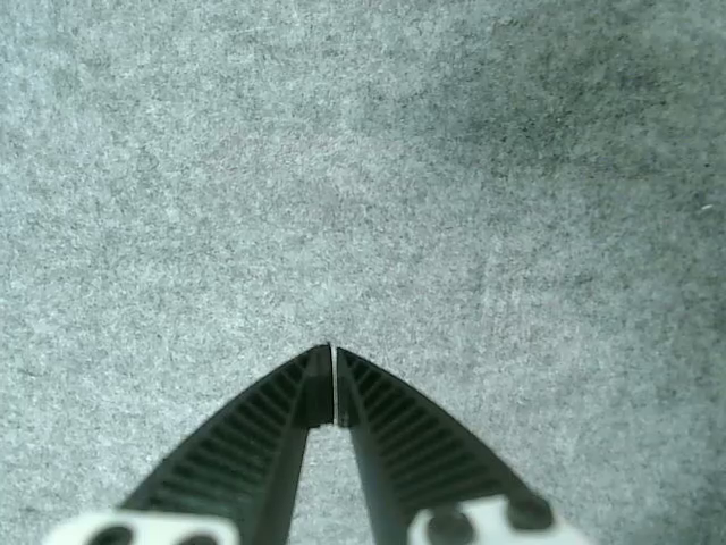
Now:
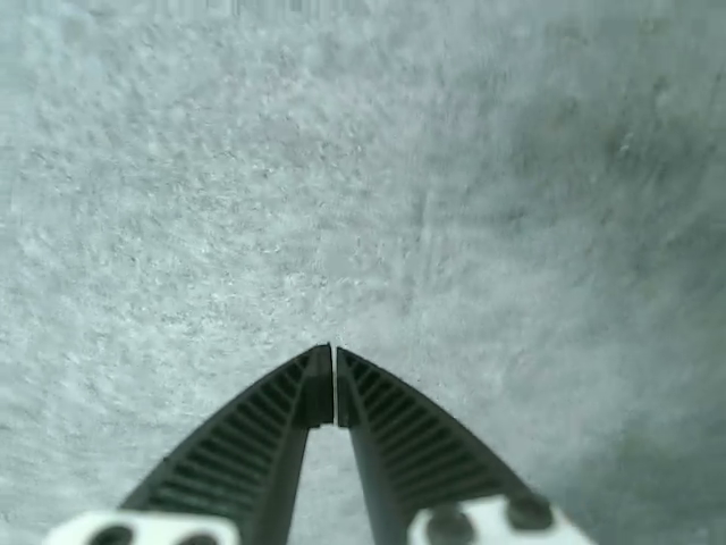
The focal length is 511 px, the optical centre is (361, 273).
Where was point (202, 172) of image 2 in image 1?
[230, 240]
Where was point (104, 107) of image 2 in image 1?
[110, 171]
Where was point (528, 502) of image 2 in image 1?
on the gripper
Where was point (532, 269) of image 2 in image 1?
[604, 333]
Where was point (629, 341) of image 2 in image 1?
[706, 403]
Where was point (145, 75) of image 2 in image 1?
[155, 134]
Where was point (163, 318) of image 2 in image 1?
[198, 396]
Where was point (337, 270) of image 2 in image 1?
[388, 341]
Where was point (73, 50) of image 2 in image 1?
[65, 107]
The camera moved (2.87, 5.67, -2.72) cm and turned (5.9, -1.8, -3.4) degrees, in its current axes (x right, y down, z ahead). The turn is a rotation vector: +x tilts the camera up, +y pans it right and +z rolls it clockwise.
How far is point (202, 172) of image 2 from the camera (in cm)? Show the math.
In image 1: (230, 240)
Lens distortion: small
Without the rotation = (230, 240) rotated by (-5.9, 1.8, 3.4) degrees = (248, 286)
Parallax in y = 286 - 172 = 114 px
Pixels from centre = 286 - 273 = 13 px
Depth = (focal length * move down - pixels from centre * move ahead) / parallax = (511 * 5.67 - 13 * (-2.72)) / 114 = (2897.37 - (-35.36)) / 114 = 2932.73 / 114 = 25.7 cm
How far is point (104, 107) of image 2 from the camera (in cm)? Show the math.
In image 1: (110, 171)
Lens distortion: small
Without the rotation = (110, 171) rotated by (-5.9, 1.8, 3.4) degrees = (138, 212)
Parallax in y = 212 - 107 = 105 px
Pixels from centre = 212 - 273 = -61 px
Depth = (focal length * move down - pixels from centre * move ahead) / parallax = (511 * 5.67 - (-61) * (-2.72)) / 105 = (2897.37 - 165.92) / 105 = 2731.45 / 105 = 26.0 cm
